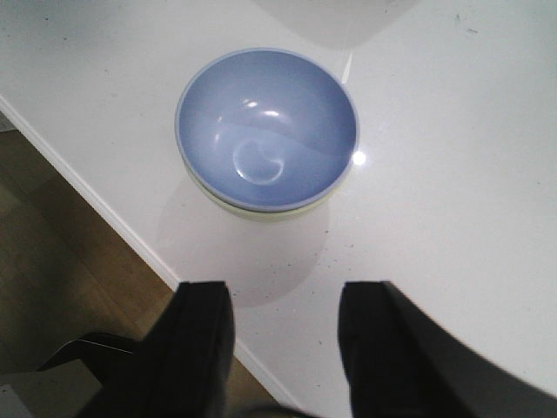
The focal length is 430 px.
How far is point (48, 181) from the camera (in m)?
1.186
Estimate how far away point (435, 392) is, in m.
0.076
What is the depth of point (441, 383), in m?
0.074
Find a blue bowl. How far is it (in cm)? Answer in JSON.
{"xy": [265, 121], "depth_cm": 37.4}
